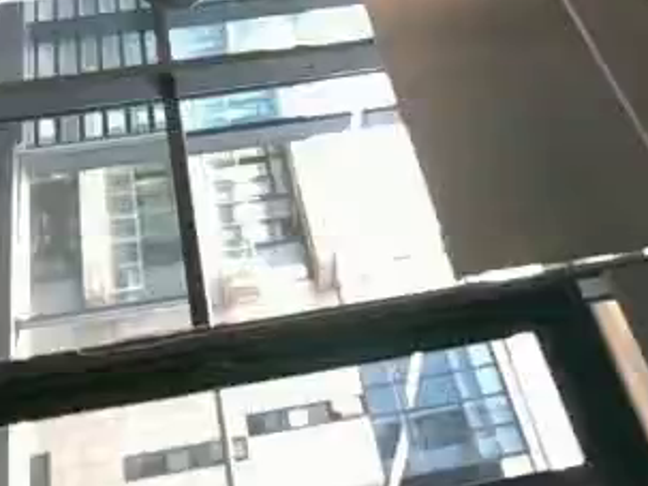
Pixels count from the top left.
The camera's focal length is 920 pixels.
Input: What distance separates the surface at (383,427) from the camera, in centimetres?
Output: 267.3 centimetres.
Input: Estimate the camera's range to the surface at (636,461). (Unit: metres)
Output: 2.542 metres.
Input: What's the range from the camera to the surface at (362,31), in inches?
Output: 131.6 inches.
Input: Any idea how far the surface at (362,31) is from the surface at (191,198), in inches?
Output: 36.2 inches.
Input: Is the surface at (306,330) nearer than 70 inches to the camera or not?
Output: No.
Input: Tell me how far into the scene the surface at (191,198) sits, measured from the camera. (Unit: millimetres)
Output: 3010 millimetres.
